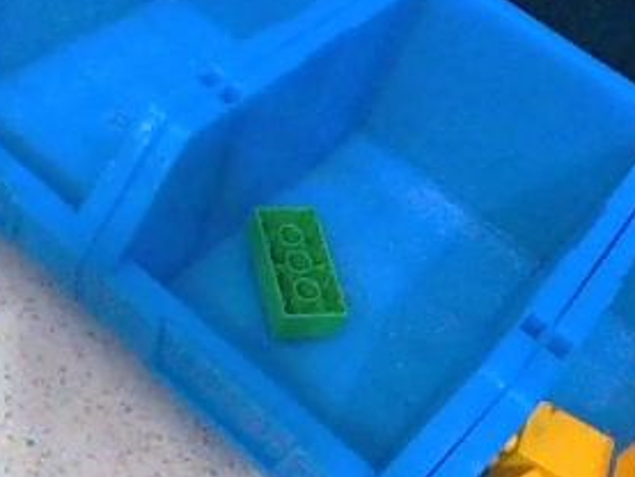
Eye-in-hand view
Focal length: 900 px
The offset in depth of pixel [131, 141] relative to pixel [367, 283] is -12.3cm.
